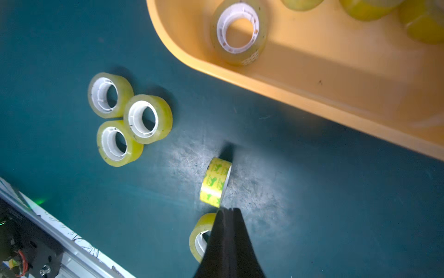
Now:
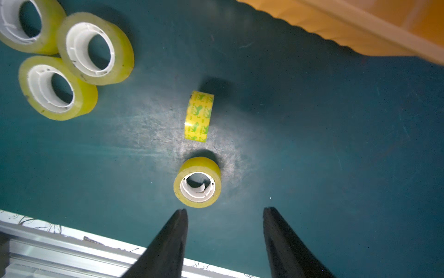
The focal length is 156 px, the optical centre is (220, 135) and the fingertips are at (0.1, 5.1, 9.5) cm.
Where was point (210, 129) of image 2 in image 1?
[228, 189]
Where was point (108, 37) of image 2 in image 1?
[155, 110]
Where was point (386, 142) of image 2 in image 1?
out of view
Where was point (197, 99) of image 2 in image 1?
[213, 171]
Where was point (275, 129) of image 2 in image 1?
[296, 199]
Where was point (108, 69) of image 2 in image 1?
[152, 132]
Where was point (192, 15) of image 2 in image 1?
[220, 92]
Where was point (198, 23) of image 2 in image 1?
[224, 98]
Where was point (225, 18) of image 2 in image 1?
[248, 95]
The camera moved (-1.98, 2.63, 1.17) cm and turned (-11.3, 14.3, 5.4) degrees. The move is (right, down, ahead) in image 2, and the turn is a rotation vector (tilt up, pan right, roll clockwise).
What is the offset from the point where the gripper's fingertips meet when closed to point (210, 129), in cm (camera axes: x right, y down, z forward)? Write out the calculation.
Match in image 1: (228, 189)
Lens distortion: small, but non-square pixels can throw off triangulation
Estimated depth ~ 16.1 cm
Right of the camera = (x - centre x) * depth / focal length = (210 - 220) * 16.1 / 156 = -1.0 cm
Down from the camera = (y - centre y) * depth / focal length = (129 - 135) * 16.1 / 156 = -0.6 cm
From the fingertips = (right, down, depth) - fingertips = (-1.0, -0.6, 16.1) - (0.1, 5.1, 9.5) = (-1.1, -5.7, 6.6) cm
If I closed now, would that point be between the fingertips? no
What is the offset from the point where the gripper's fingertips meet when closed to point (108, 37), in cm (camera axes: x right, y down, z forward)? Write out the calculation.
Match in image 1: (155, 110)
Lens distortion: small, but non-square pixels can throw off triangulation
Estimated depth ~ 11.9 cm
Right of the camera ~ -8.6 cm
Down from the camera ~ -7.0 cm
From the fingertips = (right, down, depth) - fingertips = (-8.6, -7.0, 11.9) - (0.1, 5.1, 9.5) = (-8.7, -12.1, 2.4) cm
If I closed now, would that point be between the fingertips? no
